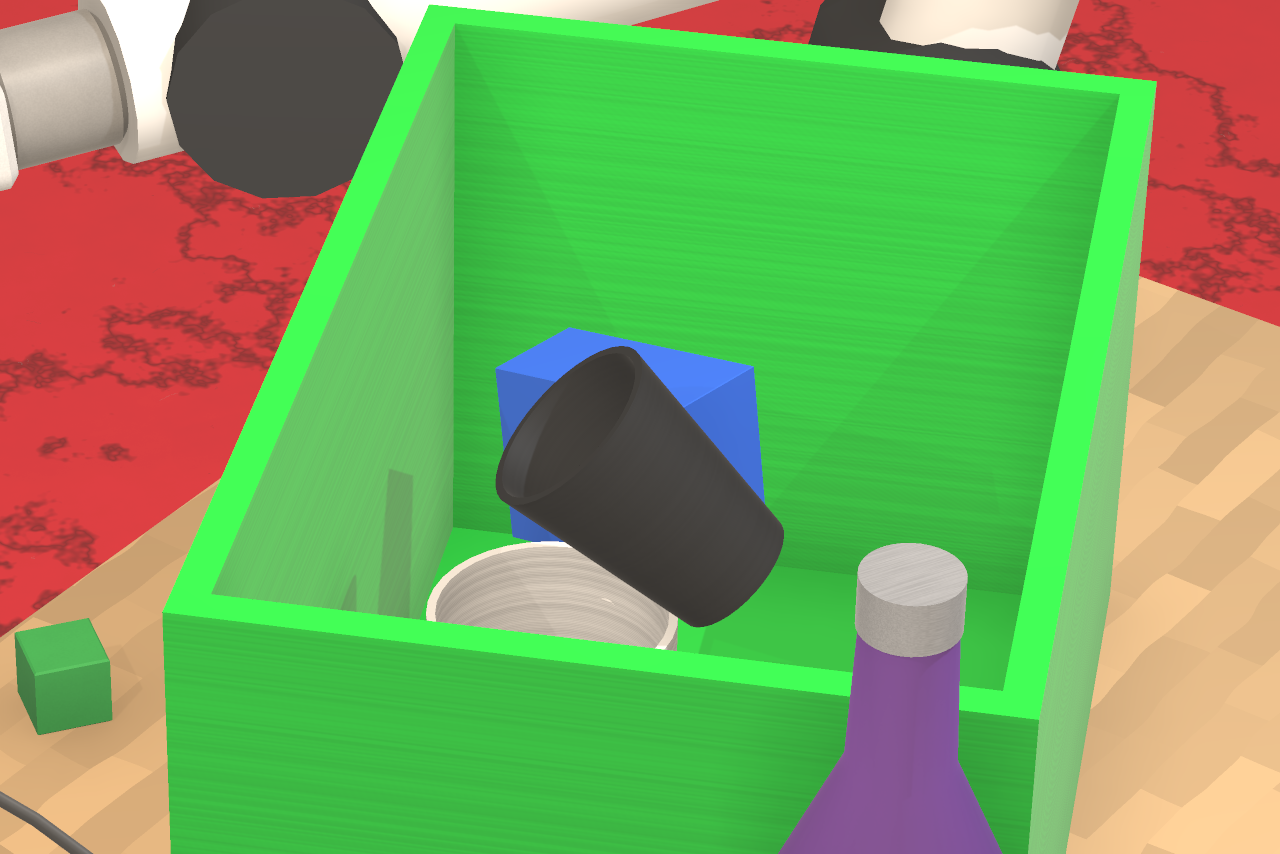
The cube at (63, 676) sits 1.80 m from the camera.
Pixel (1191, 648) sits 1.87 m from the camera.
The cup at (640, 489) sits 1.63 m from the camera.
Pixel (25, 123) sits 1.94 m from the camera.
